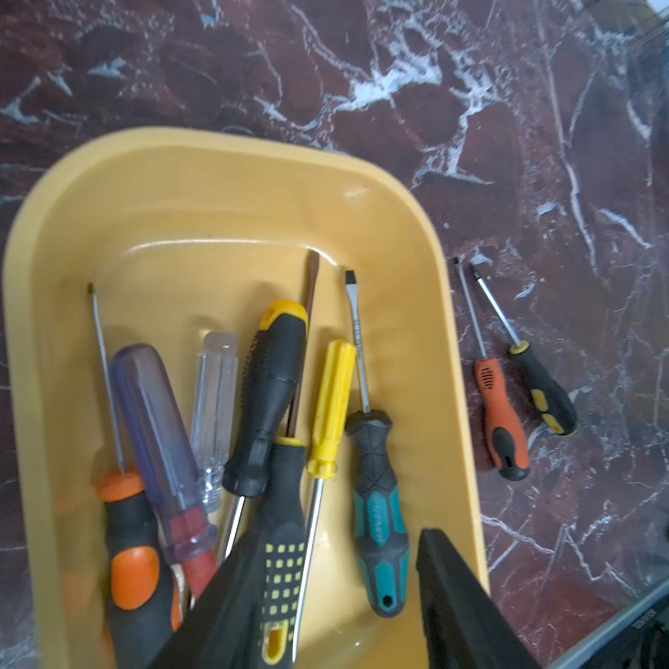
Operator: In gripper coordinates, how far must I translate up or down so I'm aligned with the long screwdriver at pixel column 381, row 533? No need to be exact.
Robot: The gripper's vertical error to the long screwdriver at pixel column 381, row 533, expressed in its own frame, is 9 cm down.
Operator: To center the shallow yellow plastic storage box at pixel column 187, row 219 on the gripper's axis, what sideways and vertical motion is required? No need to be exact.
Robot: Aligning the claw with the shallow yellow plastic storage box at pixel column 187, row 219 in the gripper frame takes 7 cm left and 5 cm up.
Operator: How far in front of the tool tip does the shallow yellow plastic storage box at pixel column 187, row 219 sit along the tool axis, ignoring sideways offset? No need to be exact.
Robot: The shallow yellow plastic storage box at pixel column 187, row 219 lies ahead of the gripper tips, along the gripper axis, by 11 cm.
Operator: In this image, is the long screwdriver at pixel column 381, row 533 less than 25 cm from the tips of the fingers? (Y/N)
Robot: Y
